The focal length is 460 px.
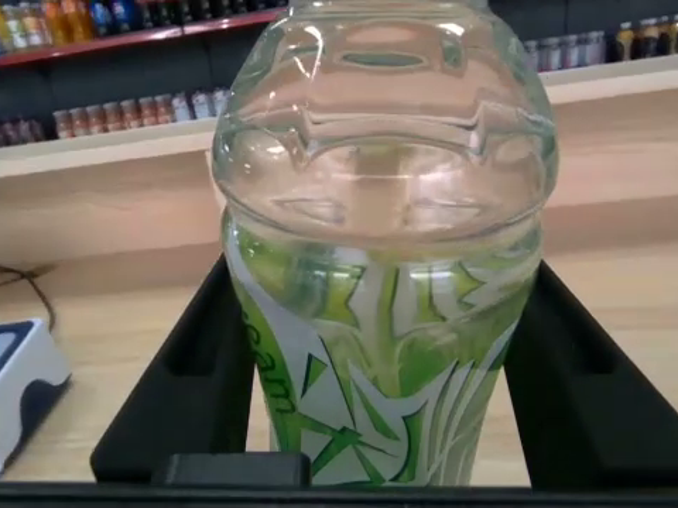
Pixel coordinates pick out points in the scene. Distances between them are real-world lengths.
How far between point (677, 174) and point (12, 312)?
0.846 m

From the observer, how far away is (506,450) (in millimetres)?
301

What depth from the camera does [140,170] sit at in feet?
2.161

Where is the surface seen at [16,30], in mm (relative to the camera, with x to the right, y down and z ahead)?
(-1244, -864, 1796)

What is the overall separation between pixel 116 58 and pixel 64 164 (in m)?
1.785

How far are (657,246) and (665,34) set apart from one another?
1603 mm

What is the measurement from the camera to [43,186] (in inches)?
26.91

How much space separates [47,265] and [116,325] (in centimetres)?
27.9

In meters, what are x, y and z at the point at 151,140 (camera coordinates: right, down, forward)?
(-0.214, -0.131, 0.534)

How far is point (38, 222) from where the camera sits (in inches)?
28.03

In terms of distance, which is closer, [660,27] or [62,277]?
[62,277]

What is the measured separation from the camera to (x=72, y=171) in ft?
2.190

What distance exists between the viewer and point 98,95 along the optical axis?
2127mm

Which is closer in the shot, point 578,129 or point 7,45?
point 578,129

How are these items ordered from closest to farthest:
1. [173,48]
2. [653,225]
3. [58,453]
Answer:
[58,453], [653,225], [173,48]

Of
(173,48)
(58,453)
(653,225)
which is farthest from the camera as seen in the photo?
(173,48)

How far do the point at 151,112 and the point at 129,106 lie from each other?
0.094 metres

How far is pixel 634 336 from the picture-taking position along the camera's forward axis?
384 millimetres

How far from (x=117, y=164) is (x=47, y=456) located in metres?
0.419

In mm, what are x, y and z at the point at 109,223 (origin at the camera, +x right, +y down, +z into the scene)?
(-345, -46, 703)

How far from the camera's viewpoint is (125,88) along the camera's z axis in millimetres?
2115

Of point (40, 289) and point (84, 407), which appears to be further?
point (40, 289)

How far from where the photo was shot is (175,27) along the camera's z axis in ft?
5.993
